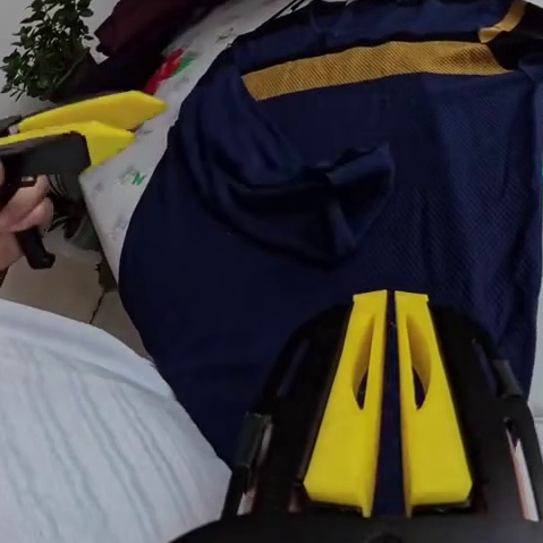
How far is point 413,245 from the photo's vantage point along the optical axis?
0.838 ft

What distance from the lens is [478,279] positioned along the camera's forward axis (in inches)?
8.46

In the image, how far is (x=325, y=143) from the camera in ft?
1.156

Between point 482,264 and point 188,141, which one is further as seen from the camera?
point 188,141

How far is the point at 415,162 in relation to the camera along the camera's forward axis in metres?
0.279

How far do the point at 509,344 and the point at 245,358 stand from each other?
0.804 ft

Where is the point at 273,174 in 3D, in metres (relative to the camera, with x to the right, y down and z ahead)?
(-0.001, -0.114, 0.376)

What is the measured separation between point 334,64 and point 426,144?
220 millimetres

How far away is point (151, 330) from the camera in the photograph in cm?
42.3

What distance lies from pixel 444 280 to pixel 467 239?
41mm

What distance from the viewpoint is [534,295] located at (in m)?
0.186

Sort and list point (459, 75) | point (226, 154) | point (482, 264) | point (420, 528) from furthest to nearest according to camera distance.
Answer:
point (226, 154) → point (459, 75) → point (482, 264) → point (420, 528)

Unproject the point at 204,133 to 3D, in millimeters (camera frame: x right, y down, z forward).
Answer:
(-113, -212, 486)

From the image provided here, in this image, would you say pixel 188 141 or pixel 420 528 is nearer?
pixel 420 528

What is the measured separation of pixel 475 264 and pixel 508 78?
23.7 centimetres

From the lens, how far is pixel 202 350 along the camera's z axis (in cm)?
35.6

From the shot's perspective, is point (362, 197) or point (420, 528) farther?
point (362, 197)

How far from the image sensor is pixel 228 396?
0.319 m

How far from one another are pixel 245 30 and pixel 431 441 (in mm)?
799

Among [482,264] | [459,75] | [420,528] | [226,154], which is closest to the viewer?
[420,528]

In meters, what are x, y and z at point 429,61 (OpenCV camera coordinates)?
(0.171, -0.266, 0.317)

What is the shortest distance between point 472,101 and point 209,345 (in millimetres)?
389

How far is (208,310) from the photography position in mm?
366
